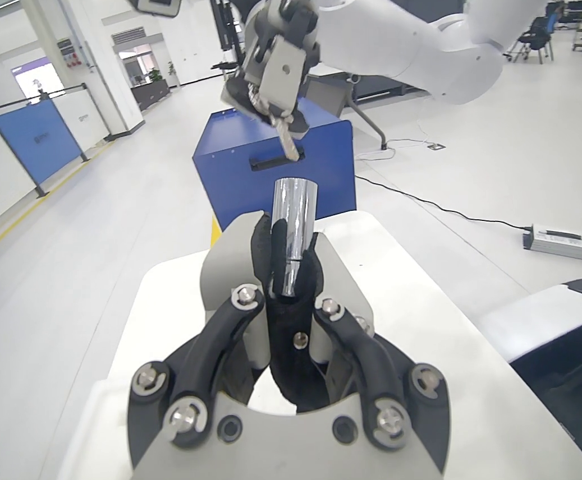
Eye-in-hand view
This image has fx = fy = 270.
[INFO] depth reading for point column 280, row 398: 37 centimeters
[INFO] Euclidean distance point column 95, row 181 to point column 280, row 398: 422 centimeters
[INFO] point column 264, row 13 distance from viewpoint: 18 centimeters
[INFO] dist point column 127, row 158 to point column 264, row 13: 471 centimeters
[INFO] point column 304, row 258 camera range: 11 centimeters
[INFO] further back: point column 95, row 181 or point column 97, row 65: point column 97, row 65
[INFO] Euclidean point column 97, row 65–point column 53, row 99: 101 centimeters
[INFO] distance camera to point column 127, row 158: 403 centimeters
